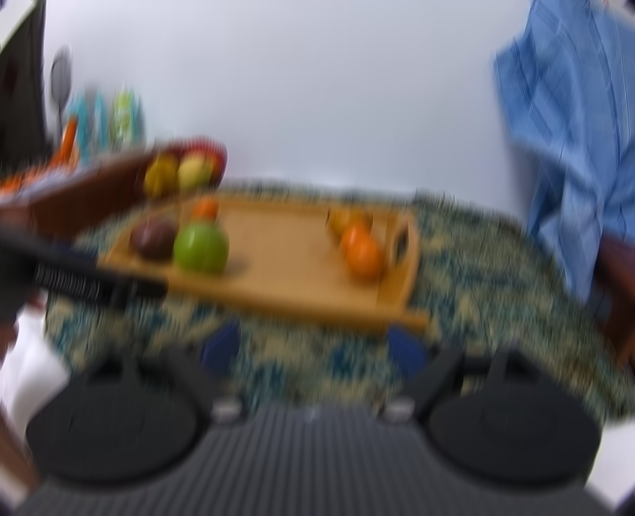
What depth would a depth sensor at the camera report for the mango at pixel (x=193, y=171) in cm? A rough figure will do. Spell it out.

Fifty-five centimetres

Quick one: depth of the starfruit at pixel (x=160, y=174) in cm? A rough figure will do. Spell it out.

Fifty-two centimetres

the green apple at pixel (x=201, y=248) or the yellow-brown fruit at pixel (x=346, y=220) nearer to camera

The green apple

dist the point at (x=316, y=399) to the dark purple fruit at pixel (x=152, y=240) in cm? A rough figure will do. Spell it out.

Twenty-five centimetres

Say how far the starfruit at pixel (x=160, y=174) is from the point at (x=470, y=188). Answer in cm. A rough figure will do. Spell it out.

Seventy-one centimetres

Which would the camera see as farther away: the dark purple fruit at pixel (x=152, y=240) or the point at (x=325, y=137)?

The point at (x=325, y=137)

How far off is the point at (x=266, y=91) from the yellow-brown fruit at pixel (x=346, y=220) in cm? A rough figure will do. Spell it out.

Fifty-five centimetres

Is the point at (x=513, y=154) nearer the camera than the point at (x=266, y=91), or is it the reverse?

The point at (x=513, y=154)

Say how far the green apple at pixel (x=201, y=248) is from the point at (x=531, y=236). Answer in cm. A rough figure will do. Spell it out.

Seventy-two centimetres

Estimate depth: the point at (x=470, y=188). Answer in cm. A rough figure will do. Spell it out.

Sixty-six centimetres

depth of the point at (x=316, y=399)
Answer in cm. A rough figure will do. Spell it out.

Nineteen centimetres

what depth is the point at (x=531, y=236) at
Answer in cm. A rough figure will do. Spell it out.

Fifty-nine centimetres

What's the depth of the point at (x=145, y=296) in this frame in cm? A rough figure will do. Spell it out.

Seventeen centimetres

